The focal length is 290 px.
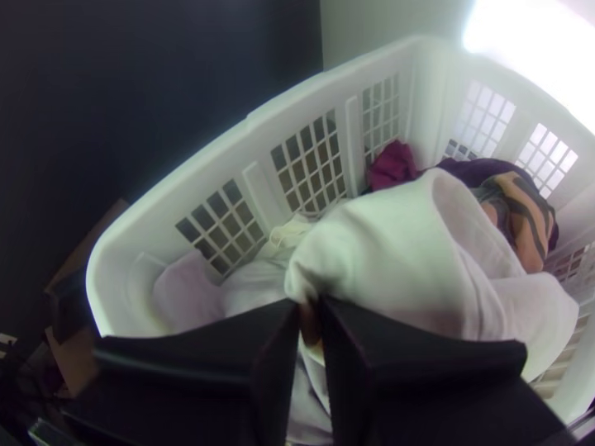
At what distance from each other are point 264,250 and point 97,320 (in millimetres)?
241

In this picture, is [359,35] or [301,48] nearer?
[359,35]

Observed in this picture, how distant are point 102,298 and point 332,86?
319 mm

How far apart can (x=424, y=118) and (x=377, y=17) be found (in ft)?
1.612

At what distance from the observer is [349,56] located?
0.868 m

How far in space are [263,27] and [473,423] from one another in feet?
3.229

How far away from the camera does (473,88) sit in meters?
0.335

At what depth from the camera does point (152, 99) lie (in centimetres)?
69.2

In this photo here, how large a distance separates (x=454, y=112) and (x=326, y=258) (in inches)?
16.26

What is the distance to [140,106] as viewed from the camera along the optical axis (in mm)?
678

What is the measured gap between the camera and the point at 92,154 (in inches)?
25.86

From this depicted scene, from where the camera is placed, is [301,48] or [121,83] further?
[301,48]

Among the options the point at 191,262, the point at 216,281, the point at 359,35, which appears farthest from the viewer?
the point at 359,35

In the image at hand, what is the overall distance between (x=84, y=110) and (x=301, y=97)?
2.171 feet

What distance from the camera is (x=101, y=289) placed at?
0.203 metres

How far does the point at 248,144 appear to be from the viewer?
27.5 centimetres

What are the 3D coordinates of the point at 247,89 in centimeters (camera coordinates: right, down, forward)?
(-17.2, -45.1, 88.2)

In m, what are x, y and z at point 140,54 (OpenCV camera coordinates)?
(-0.420, -0.447, 0.573)

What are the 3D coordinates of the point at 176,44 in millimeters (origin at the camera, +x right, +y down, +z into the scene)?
(-338, -493, 623)

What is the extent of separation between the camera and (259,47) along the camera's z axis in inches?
31.53

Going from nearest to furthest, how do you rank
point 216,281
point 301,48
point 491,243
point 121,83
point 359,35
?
1. point 491,243
2. point 216,281
3. point 121,83
4. point 359,35
5. point 301,48

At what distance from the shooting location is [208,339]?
0.055 meters

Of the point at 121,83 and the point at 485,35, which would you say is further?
the point at 121,83
